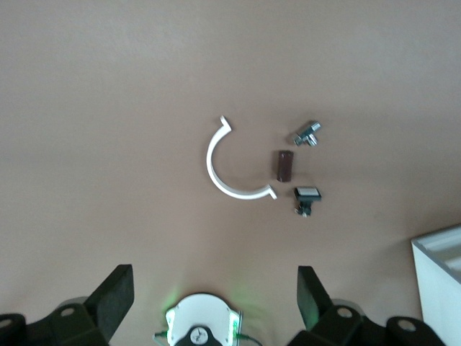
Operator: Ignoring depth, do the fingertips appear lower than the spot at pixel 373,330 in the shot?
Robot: no
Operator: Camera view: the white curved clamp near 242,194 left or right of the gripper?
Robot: right
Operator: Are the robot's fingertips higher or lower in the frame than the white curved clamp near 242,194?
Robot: lower
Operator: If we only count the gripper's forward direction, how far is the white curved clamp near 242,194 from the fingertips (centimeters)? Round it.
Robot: around 43 cm
